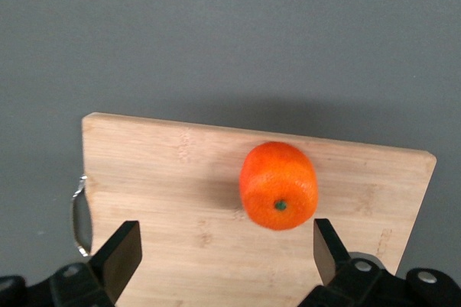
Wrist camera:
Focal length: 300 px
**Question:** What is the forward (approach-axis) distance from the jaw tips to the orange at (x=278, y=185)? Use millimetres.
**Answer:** 60 millimetres.

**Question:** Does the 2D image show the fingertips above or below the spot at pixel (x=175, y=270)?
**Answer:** Above.

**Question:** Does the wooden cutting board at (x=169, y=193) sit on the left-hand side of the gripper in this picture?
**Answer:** Yes.

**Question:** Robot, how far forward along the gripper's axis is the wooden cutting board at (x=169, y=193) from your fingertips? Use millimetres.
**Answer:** 122 millimetres.

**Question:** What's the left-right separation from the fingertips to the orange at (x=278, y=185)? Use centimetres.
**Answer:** 3.4 centimetres to the right.

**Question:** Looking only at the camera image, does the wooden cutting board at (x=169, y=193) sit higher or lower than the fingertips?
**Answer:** Higher.

